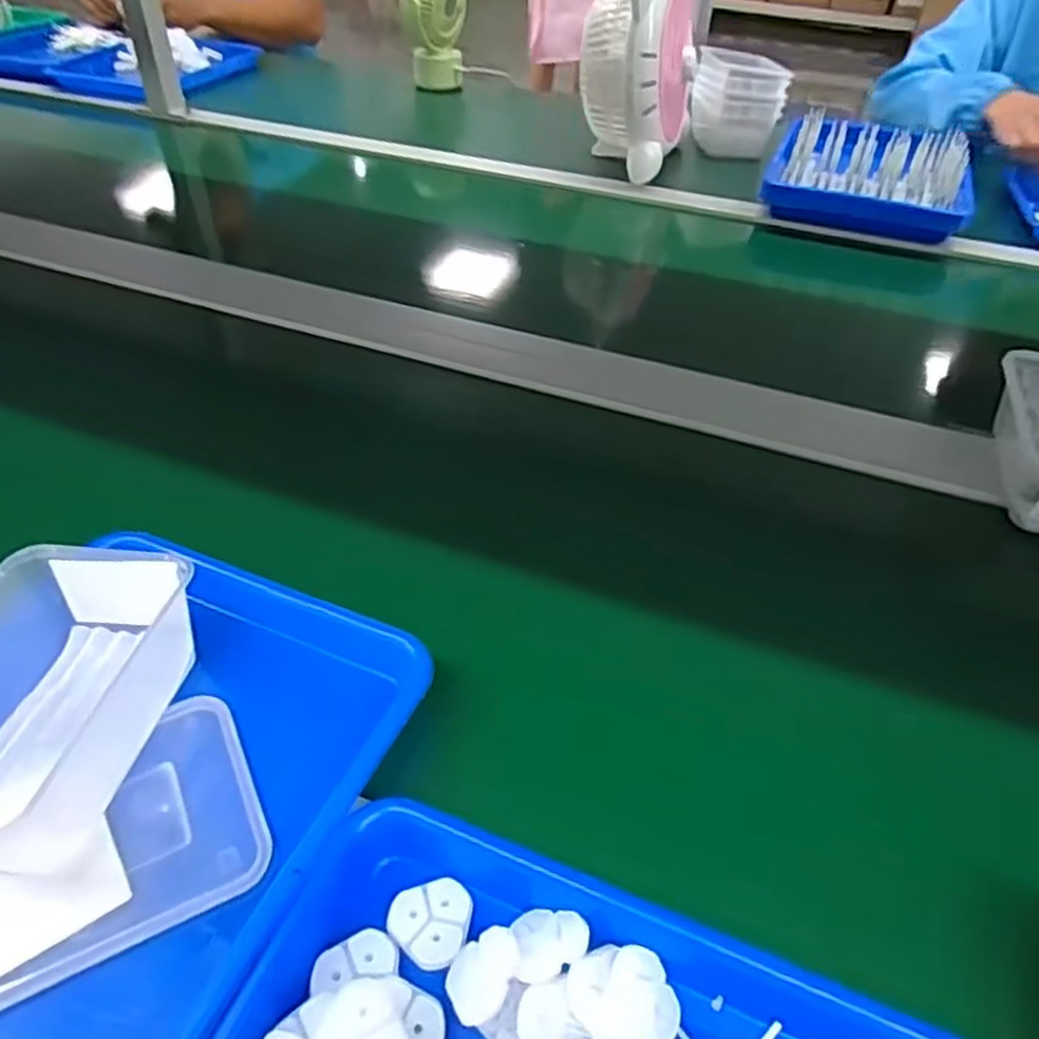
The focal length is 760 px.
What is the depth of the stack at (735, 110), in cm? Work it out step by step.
Edges: (748, 52), (725, 158)
Actual size ≈ 16.9 cm
Size in the image = √((748 − 725)² + (158 − 52)²) = 108 px
Depth = focal length × actual size / size in the image = 760 × 16.9 / 108 = 118.9 cm
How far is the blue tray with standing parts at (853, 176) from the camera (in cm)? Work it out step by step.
Edges: (764, 171), (974, 204)
Actual size ≈ 27.6 cm
Size in the image = √((974 − 764)² + (204 − 171)²) = 213 px
Depth = focal length × actual size / size in the image = 760 × 27.6 / 213 = 98.5 cm
